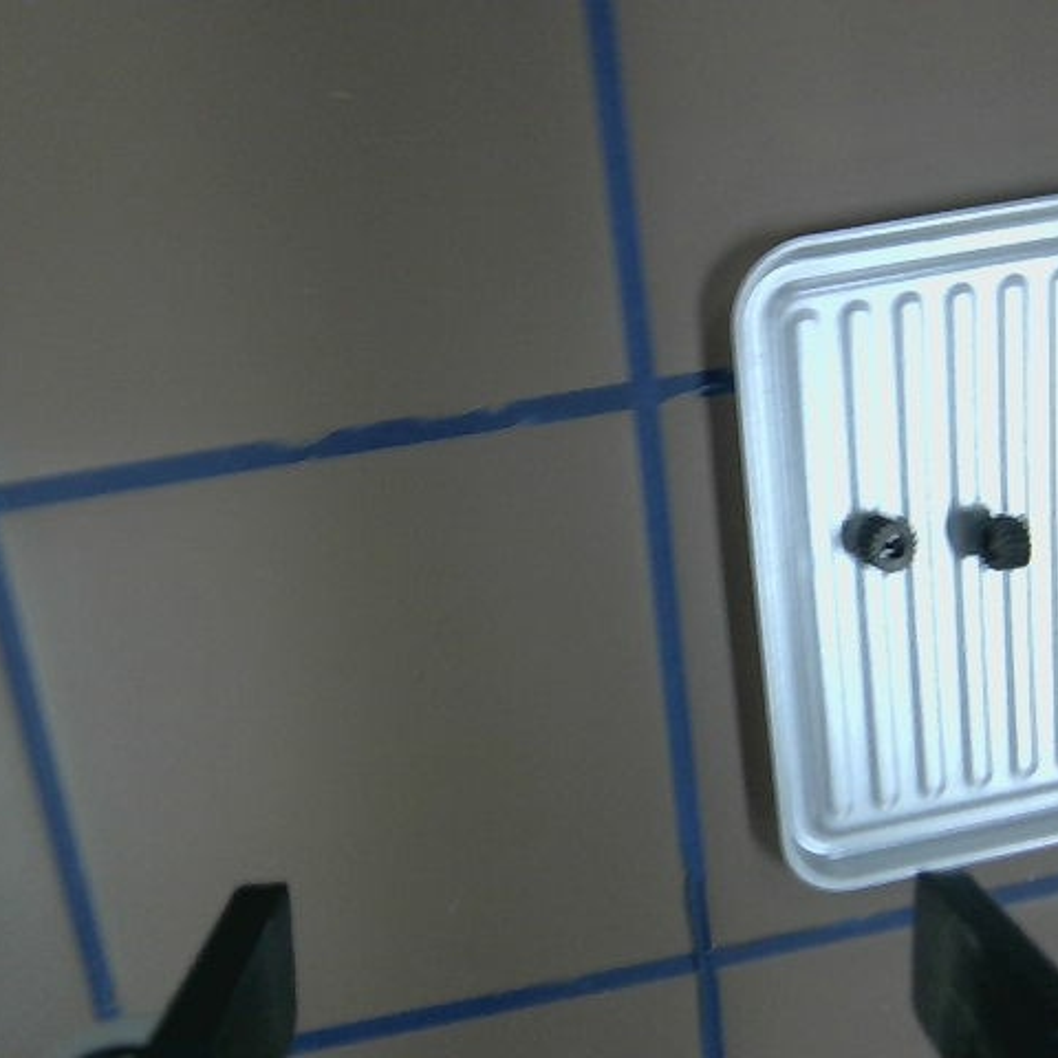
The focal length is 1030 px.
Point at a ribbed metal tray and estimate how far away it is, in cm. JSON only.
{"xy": [948, 373], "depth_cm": 38.6}
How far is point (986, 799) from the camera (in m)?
0.43
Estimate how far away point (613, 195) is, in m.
0.36
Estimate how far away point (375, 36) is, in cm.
33.9
